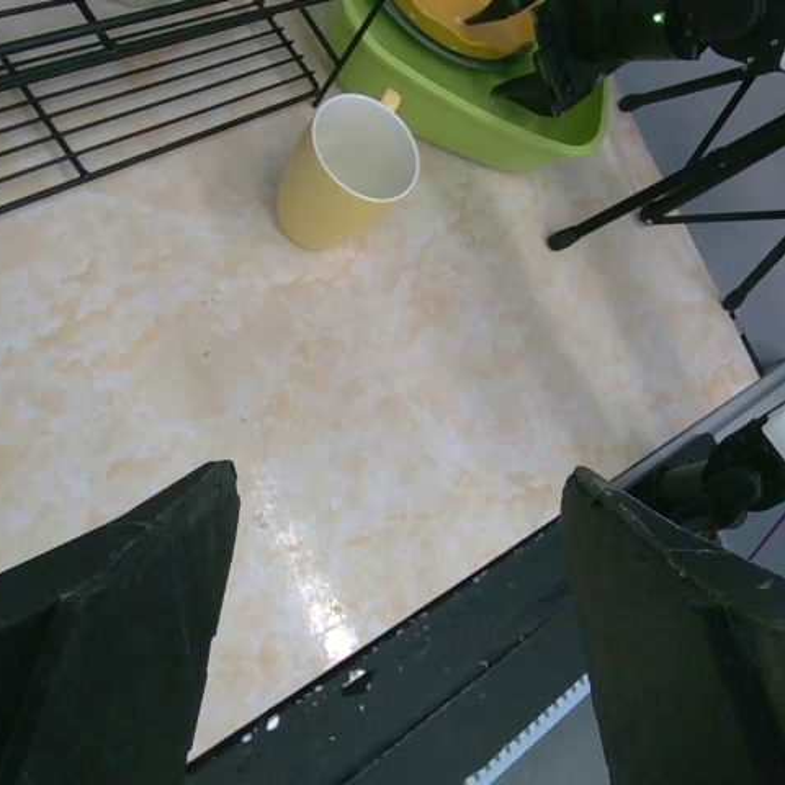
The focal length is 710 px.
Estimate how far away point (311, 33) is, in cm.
60.2
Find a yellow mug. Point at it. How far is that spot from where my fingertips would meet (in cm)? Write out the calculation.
Where the fingertips would meet: at (392, 484), depth ≈ 14.9 cm
Yellow mug: at (321, 211), depth ≈ 48.9 cm
Ahead = object depth − fingertip depth = 48.9 − 14.9 = 34.0 cm
Right of the fingertips ≈ -4.9 cm
Down from the fingertips ≈ -14.4 cm
Distance = √(ahead² + right² + down²) = √(34.0² + (-4.9)² + (-14.4)²) = 37.2 cm
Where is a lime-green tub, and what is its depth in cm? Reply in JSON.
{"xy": [479, 126], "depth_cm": 58.9}
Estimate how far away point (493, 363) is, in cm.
61.3
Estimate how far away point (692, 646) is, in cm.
8.3
